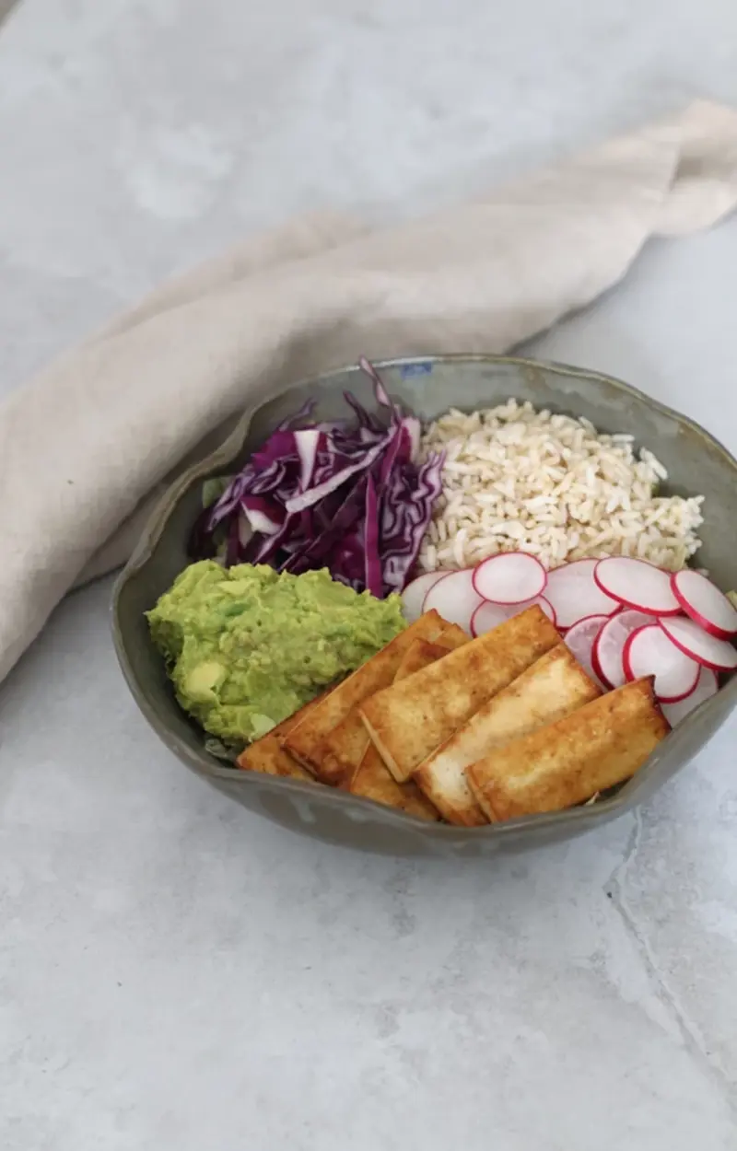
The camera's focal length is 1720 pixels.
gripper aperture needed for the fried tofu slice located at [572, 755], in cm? 2.5 cm.
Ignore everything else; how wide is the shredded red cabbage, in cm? 9.7 cm.
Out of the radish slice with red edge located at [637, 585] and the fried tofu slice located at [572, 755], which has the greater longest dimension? The fried tofu slice.
